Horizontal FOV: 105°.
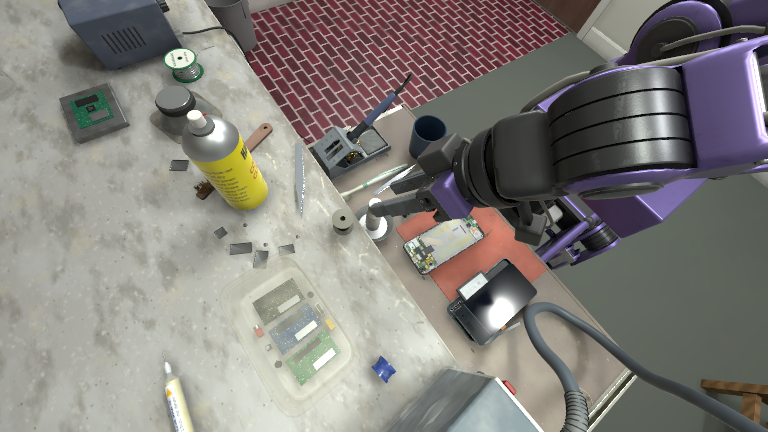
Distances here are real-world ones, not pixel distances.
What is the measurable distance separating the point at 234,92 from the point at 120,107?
18.0 centimetres

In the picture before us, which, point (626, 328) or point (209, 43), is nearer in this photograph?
point (209, 43)

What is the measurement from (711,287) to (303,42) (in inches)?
98.11

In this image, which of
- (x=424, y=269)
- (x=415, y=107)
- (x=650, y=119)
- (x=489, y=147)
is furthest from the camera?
(x=415, y=107)

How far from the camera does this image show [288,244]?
1.439ft

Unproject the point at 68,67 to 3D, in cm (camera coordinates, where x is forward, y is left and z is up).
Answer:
(53.3, 56.8, 26.8)

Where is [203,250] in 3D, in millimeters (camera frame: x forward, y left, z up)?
(423, 259, -49)

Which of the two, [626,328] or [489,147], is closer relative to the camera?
[489,147]

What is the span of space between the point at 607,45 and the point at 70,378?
109.48 inches

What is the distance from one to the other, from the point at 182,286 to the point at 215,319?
0.067 m

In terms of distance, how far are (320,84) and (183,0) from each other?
108.0 centimetres

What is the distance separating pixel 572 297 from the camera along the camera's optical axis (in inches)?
22.76

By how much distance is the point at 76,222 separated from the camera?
423 mm

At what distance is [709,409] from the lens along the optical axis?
326 mm

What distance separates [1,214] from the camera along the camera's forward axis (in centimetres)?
41.8

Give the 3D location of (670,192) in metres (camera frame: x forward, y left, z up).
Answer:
(0.471, -0.457, 0.037)

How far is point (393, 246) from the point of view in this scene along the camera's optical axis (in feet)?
1.923

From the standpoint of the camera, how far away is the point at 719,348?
1.274 meters

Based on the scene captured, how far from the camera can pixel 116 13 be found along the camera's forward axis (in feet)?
1.559

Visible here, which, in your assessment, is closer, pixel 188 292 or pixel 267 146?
pixel 188 292

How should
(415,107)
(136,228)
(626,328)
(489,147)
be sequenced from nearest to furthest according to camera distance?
(489,147) → (136,228) → (626,328) → (415,107)

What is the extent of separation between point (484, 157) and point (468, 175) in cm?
1.9

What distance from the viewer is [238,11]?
4.984ft
